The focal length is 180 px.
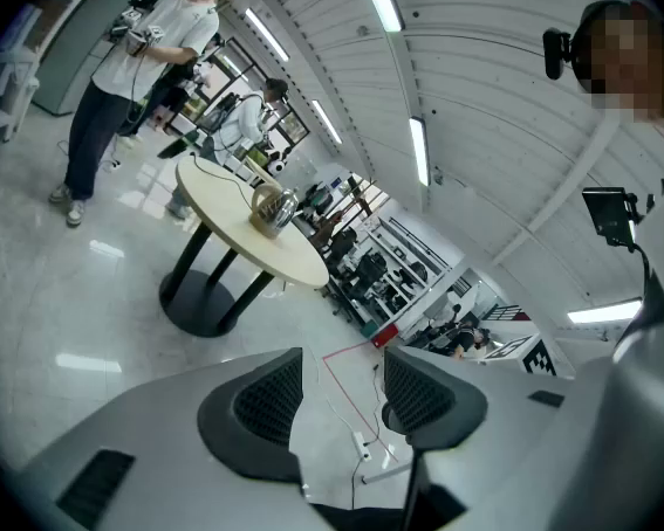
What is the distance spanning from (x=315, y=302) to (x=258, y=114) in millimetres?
2402

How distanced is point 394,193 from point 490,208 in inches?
110.70

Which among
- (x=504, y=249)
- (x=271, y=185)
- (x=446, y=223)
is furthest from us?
(x=446, y=223)

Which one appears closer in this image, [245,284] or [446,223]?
[245,284]

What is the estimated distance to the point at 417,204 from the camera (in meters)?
3.96

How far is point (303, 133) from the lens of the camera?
15.447 feet

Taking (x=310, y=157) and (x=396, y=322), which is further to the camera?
(x=310, y=157)

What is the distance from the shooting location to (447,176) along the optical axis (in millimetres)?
2253

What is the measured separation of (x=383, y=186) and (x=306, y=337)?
15.324 feet

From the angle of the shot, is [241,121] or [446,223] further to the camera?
[446,223]

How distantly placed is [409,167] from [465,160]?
144.3 centimetres

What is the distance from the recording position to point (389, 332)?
3218mm

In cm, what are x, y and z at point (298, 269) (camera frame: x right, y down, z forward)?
(-14.7, 1.8, 75.5)

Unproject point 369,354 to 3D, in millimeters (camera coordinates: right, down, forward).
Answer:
(596, 1462, 2654)

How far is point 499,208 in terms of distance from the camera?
187.1cm

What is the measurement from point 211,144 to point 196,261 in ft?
3.33

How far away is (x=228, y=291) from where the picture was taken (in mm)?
1382

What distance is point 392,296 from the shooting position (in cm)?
365.0

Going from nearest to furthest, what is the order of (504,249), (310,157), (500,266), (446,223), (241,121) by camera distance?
(241,121) < (504,249) < (500,266) < (446,223) < (310,157)

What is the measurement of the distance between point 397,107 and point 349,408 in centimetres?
378.8

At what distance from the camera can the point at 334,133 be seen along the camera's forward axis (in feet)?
11.68

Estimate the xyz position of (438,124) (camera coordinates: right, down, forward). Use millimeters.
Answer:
(1357, -1836, 1681)

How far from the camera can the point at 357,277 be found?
291.9cm
